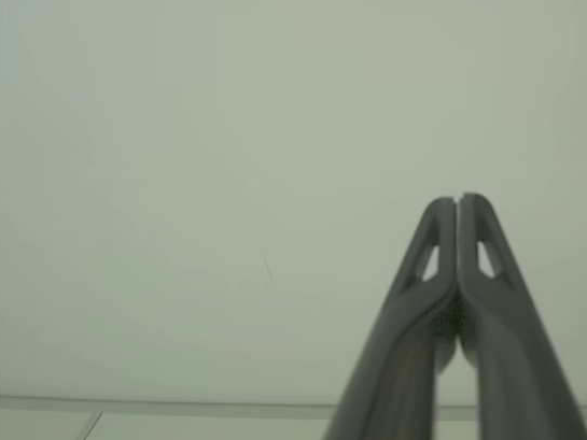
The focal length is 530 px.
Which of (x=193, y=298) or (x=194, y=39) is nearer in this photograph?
(x=194, y=39)

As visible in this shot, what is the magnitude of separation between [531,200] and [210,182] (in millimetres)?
488

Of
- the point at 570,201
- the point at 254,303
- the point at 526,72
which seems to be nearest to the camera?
the point at 526,72

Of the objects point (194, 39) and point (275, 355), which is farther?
point (275, 355)

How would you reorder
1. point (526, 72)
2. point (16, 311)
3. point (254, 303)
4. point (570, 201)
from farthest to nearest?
point (16, 311) → point (254, 303) → point (570, 201) → point (526, 72)

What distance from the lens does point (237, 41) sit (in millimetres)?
730

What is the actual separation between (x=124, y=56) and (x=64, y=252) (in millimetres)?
391

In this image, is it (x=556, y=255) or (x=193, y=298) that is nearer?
(x=556, y=255)

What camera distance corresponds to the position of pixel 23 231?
3.307ft

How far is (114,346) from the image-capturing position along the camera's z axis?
1.14 meters

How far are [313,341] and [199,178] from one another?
0.37 meters

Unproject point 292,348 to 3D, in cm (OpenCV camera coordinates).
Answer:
(0.2, 23.6, 103.1)

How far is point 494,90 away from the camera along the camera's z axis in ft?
2.21

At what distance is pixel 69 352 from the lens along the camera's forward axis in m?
1.17

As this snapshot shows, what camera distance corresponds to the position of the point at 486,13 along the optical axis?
62.1 cm

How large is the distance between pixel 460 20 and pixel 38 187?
2.284ft

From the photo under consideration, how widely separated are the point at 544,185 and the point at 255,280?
19.83 inches

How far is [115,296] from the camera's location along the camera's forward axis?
1.05m

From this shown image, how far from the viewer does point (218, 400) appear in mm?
1156

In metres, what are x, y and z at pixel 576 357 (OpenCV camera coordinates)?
(0.510, 0.258, 0.901)

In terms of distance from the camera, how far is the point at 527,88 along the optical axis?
65.9cm

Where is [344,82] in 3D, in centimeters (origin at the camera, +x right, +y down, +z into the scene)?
(6.7, -18.7, 72.5)

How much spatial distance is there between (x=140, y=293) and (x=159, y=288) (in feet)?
0.13
